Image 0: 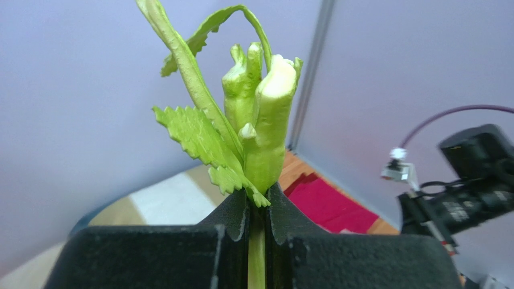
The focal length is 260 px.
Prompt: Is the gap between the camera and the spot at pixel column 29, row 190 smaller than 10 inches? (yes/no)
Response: no

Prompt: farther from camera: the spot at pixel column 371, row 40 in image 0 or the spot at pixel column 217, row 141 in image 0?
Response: the spot at pixel column 371, row 40 in image 0

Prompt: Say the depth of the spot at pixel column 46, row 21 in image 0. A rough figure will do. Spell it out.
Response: fifteen inches

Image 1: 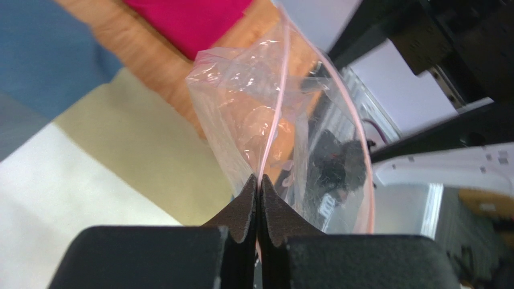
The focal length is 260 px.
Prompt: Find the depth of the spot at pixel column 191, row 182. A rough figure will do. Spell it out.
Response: eleven inches

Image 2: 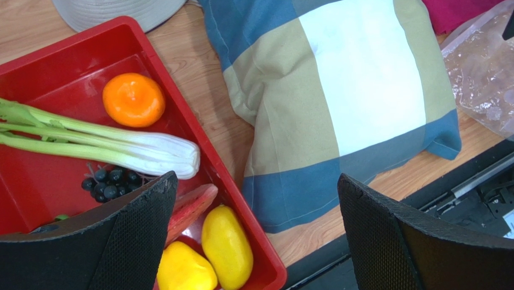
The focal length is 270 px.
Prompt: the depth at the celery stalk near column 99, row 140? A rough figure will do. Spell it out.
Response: fifteen inches

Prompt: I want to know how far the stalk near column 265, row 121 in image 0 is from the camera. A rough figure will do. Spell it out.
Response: four inches

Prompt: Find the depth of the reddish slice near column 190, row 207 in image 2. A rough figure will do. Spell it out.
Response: fifteen inches

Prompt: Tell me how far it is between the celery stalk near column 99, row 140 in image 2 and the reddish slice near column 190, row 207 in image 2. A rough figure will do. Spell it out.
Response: six inches

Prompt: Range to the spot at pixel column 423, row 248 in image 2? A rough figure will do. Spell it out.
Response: three inches

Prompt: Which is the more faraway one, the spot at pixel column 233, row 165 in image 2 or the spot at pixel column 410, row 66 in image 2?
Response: the spot at pixel column 233, row 165 in image 2

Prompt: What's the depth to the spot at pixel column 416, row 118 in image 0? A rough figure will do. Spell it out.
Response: twenty-eight inches

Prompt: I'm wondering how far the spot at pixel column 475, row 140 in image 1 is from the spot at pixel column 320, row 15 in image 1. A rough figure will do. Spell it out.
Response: twenty-two inches

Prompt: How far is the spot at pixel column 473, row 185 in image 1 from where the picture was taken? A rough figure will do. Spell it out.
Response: fourteen inches

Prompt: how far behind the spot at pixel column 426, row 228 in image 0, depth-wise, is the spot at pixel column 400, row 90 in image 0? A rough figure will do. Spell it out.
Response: fourteen inches

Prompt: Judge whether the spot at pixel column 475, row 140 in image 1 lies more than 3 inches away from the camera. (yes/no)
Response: yes

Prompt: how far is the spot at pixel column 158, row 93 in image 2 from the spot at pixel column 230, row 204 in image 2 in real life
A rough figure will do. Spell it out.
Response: eight inches

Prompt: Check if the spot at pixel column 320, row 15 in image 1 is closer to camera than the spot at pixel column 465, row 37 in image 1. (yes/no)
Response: no

